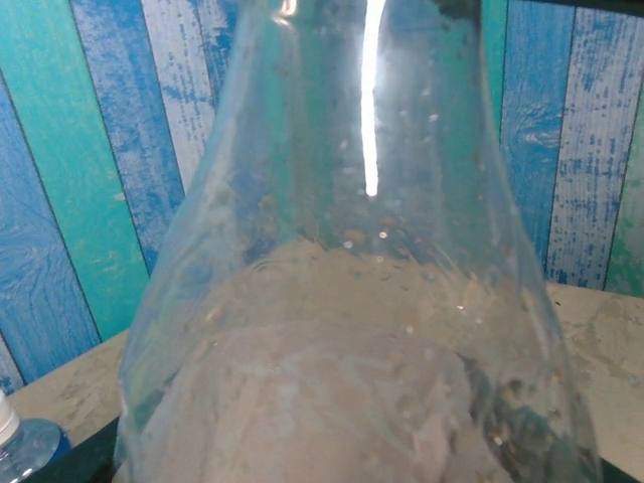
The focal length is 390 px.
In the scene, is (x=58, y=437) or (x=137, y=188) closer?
(x=58, y=437)

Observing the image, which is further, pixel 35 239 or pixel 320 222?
pixel 35 239

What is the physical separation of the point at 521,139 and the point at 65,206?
2.094 feet

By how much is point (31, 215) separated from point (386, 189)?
0.435 metres

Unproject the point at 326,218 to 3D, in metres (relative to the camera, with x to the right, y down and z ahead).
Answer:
(0.002, -0.016, 0.268)

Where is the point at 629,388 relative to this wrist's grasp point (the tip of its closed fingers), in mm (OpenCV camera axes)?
(295, 109, 281)

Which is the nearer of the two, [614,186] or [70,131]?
[70,131]

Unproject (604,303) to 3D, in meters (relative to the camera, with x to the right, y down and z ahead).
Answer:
(0.369, 0.081, 0.511)

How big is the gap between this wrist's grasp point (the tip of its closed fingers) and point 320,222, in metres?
0.178

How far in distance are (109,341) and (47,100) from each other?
316 millimetres

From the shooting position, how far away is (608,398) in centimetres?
36.8

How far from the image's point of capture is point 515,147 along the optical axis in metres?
0.591

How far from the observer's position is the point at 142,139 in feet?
1.852

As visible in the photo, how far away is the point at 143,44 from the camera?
21.57 inches

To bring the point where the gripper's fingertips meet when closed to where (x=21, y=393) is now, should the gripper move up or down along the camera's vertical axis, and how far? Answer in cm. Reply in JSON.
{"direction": "down", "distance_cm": 14.2}

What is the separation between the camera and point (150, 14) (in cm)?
54.9

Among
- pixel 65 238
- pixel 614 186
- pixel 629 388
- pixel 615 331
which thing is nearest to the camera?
pixel 629 388

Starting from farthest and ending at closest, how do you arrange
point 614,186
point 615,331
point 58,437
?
point 614,186 > point 615,331 > point 58,437

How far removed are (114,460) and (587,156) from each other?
647 mm

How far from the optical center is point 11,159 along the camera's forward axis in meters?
0.441

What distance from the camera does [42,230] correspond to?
18.69 inches

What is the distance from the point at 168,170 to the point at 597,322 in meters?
0.625

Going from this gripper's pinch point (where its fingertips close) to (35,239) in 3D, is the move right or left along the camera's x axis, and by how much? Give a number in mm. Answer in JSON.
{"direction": "left", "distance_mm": 349}

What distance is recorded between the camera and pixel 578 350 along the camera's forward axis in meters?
0.434

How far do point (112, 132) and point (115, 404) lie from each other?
347 millimetres

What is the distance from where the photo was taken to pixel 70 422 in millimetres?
402

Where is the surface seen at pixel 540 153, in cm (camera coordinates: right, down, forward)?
(32.0, -13.0, 57.4)
